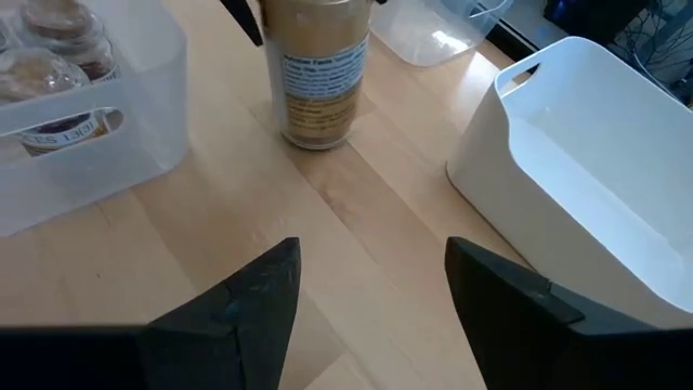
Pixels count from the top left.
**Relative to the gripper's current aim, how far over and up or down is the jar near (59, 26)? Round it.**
Left: 6 in / up: 3 in

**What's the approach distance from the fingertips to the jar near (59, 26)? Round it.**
Approx. 4 in

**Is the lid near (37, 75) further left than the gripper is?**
Yes

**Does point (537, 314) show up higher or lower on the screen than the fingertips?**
Lower

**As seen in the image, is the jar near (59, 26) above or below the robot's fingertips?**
Above

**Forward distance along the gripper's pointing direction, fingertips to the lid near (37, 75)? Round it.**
Approx. 3 in

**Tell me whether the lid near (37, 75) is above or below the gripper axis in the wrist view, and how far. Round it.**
Up: 2 in

